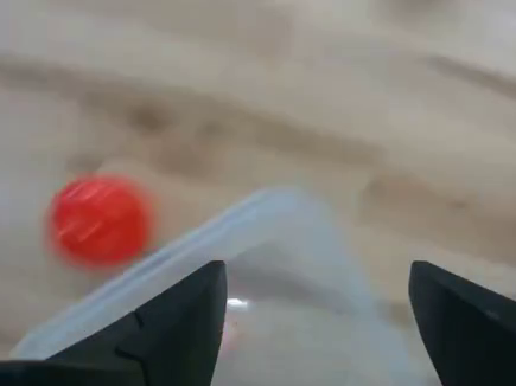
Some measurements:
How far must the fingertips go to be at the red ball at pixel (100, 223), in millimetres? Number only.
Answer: 193
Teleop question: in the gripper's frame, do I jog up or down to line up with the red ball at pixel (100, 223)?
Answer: down
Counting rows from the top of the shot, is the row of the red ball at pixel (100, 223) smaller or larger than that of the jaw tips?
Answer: smaller
